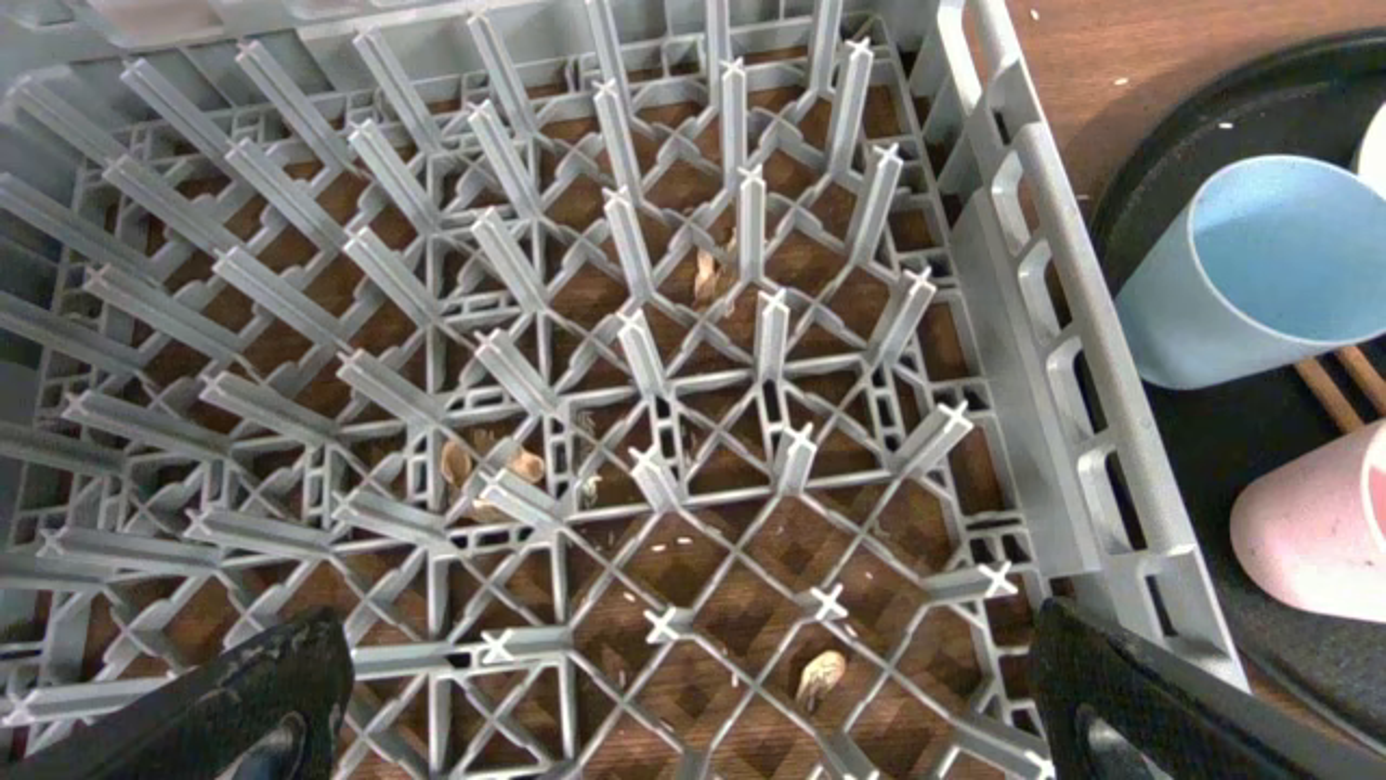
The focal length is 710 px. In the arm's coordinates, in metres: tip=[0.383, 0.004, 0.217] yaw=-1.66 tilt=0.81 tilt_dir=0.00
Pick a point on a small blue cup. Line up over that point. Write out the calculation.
Small blue cup: at (1252, 291)
Where the gripper would land: (736, 647)
Offset right in the image ≈ 0.224 m
Offset up in the image ≈ 0.146 m
Image right, in the arm's axes = (cos(yaw), sin(yaw)) = (cos(-1.66), sin(-1.66)) = (-0.089, -0.996)
Image up, in the arm's axes = (-sin(yaw), cos(yaw)) = (0.996, -0.089)
Move = offset right * image right + offset up * image up = 0.224 * (-0.089, -0.996) + 0.146 * (0.996, -0.089) = (0.125, -0.236) m
Target = tip + move = (0.383, 0.004) + (0.125, -0.236) = (0.508, -0.232) m
Distance to move = sqrt(0.125^2 + (-0.236)^2) = 0.267 m
Lined up already (within 0.02 m)? 0.267 >= 0.02, so no
